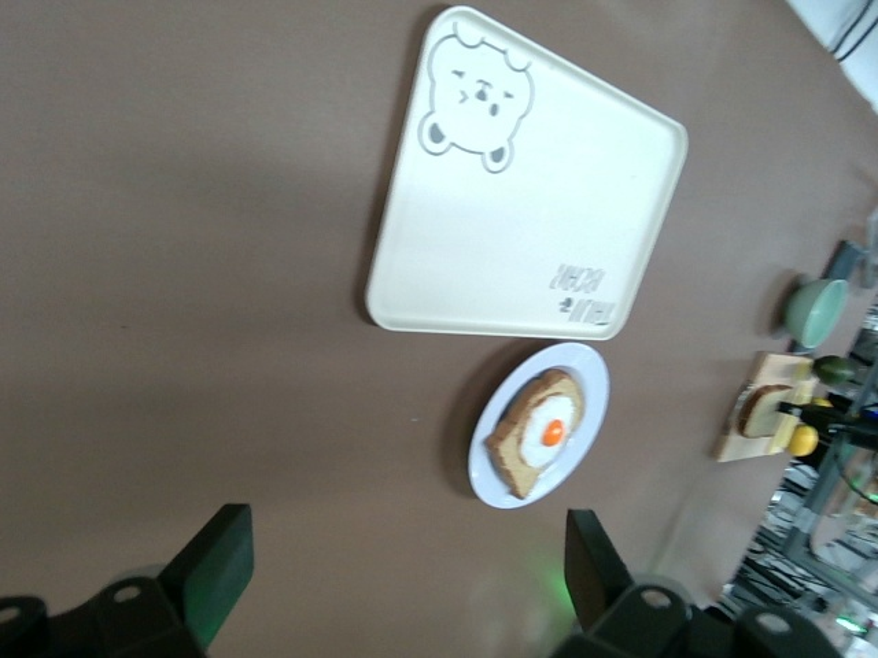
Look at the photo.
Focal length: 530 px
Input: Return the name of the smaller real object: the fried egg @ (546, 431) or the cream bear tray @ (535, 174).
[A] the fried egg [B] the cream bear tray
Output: [A]
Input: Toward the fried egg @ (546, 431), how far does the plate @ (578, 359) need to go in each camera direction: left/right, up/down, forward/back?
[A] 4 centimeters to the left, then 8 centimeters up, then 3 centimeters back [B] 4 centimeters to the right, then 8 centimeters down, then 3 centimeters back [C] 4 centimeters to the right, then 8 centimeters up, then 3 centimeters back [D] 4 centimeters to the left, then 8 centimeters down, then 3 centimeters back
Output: [D]
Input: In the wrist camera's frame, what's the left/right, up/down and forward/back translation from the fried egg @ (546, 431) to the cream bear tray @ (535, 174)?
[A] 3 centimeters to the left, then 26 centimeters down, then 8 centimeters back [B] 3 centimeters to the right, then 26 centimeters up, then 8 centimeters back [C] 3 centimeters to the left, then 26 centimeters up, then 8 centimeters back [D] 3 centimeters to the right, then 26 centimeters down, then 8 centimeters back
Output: [C]
